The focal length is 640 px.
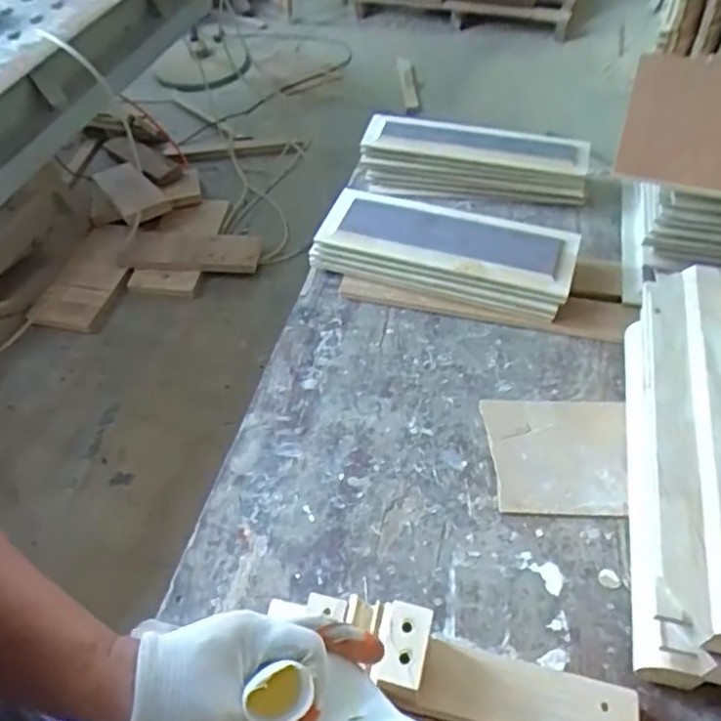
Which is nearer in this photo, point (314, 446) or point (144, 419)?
point (314, 446)

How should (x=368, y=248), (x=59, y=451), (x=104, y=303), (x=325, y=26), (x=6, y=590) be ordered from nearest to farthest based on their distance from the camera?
(x=6, y=590) → (x=368, y=248) → (x=59, y=451) → (x=104, y=303) → (x=325, y=26)

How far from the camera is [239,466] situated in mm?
762

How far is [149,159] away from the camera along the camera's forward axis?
2.320m

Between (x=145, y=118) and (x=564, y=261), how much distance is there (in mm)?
1841

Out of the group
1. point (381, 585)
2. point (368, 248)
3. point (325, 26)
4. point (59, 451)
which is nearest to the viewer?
point (381, 585)

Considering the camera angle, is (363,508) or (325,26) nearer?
(363,508)

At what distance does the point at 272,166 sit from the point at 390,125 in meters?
1.292

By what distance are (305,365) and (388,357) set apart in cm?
11.2

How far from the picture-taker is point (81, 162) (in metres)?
2.095

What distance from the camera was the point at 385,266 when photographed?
89.9cm

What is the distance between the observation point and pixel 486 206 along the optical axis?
40.08 inches

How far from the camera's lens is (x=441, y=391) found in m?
0.822

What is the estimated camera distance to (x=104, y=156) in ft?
7.122

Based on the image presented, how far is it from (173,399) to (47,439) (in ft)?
1.041

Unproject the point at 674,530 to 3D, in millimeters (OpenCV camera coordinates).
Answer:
(273, 148, 558)

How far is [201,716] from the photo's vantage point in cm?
33.5

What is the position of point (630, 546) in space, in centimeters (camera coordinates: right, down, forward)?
(28.8, 19.9, 68.5)

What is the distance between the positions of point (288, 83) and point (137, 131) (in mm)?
594

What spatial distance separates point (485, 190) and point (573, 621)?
2.144 feet

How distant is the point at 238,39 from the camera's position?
96.16 inches

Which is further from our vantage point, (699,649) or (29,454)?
(29,454)

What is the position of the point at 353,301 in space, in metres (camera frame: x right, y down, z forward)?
(-0.011, -0.085, 0.923)
